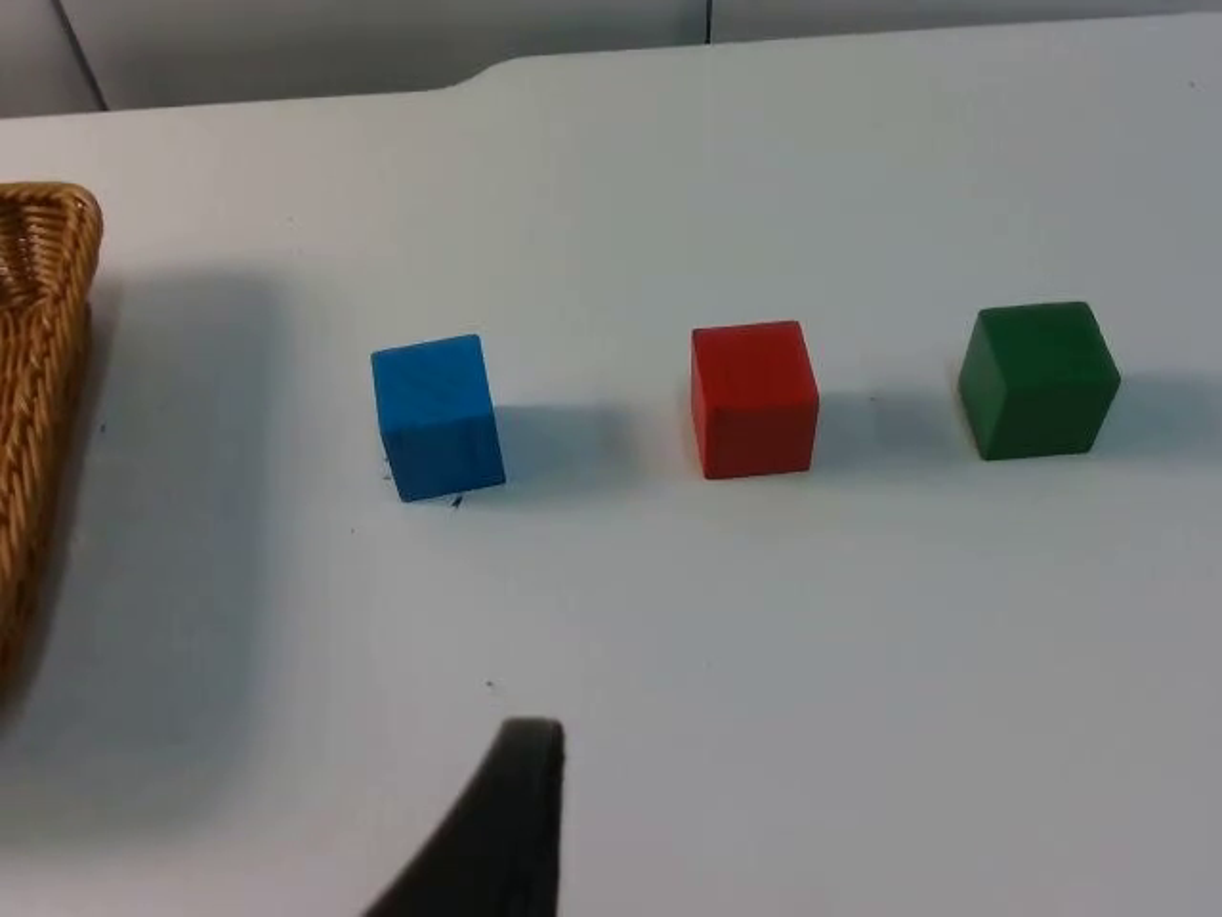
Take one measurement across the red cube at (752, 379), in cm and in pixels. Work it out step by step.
Physical size ≈ 6.6 cm
Opposite edges: (748, 326), (761, 474)
Apparent size = √((761 − 748)² + (474 − 326)²) = 149 px
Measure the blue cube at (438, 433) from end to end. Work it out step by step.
Physical size ≈ 6.8 cm
Opposite edges: (422, 342), (450, 494)
Apparent size = √((450 − 422)² + (494 − 342)²) = 155 px
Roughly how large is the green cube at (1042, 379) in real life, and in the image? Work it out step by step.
Physical size ≈ 7.3 cm
Opposite edges: (957, 387), (1119, 373)
Apparent size = √((1119 − 957)² + (387 − 373)²) = 163 px
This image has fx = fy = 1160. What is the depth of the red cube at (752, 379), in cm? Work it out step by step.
Distance from the camera = focal length × physical size ÷ apparent size = 1160 × 6.6 ÷ 149 = 51.4 cm
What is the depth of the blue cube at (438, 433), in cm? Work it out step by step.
Distance from the camera = focal length × physical size ÷ apparent size = 1160 × 6.8 ÷ 155 = 50.9 cm
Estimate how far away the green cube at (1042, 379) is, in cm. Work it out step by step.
Distance from the camera = focal length × physical size ÷ apparent size = 1160 × 7.3 ÷ 163 = 52.0 cm
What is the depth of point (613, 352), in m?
0.572
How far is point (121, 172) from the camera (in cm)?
66.9
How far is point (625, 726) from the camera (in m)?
0.451
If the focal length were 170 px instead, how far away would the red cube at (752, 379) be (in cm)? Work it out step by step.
Distance from the camera = focal length × physical size ÷ apparent size = 170 × 6.6 ÷ 149 = 7.5 cm
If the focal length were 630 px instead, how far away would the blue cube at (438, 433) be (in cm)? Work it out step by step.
Distance from the camera = focal length × physical size ÷ apparent size = 630 × 6.8 ÷ 155 = 27.6 cm
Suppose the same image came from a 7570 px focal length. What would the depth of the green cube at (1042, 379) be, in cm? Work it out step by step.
Distance from the camera = focal length × physical size ÷ apparent size = 7570 × 7.3 ÷ 163 = 339.0 cm
